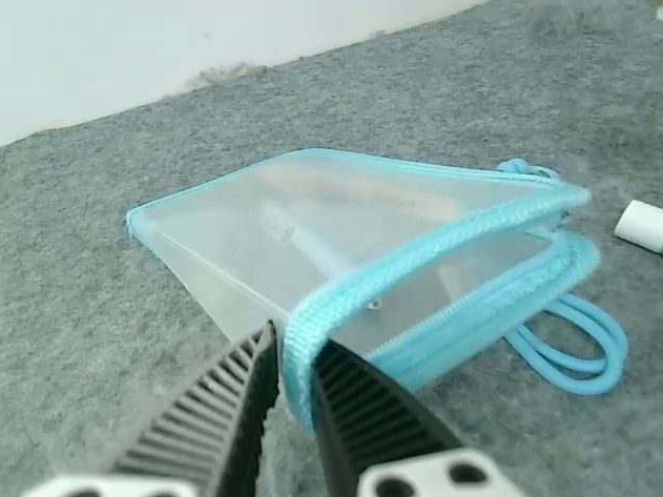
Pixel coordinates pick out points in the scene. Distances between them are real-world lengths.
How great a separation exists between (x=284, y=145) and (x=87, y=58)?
175mm

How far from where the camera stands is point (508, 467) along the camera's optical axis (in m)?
0.178

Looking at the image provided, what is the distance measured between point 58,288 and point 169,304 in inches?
2.86

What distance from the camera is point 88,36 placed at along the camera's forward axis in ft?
1.182

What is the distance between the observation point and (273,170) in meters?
0.300

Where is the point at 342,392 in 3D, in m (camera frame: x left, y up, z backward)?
(-0.002, -0.031, -0.102)

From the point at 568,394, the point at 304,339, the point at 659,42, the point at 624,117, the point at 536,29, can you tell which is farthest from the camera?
the point at 536,29

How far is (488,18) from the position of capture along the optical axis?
0.426 metres

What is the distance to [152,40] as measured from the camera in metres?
0.377

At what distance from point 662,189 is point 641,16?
21.3 cm

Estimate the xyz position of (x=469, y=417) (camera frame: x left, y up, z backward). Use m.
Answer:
(-0.056, -0.069, -0.194)

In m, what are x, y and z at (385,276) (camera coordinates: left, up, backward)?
(-0.014, -0.007, -0.125)

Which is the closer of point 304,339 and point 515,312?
point 304,339

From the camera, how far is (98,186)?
33.2 centimetres

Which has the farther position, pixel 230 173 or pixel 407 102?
pixel 407 102

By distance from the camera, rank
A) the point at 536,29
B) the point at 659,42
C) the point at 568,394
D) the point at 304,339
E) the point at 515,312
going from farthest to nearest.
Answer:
the point at 536,29 > the point at 659,42 > the point at 568,394 > the point at 515,312 > the point at 304,339

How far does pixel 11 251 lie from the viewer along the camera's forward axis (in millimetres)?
298

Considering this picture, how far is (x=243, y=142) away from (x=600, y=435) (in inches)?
10.98

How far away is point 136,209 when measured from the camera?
11.99 inches

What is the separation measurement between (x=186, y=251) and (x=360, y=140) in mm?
147

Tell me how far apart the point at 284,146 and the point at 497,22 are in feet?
0.767

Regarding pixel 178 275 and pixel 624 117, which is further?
pixel 624 117

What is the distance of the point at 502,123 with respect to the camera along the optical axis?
0.326m
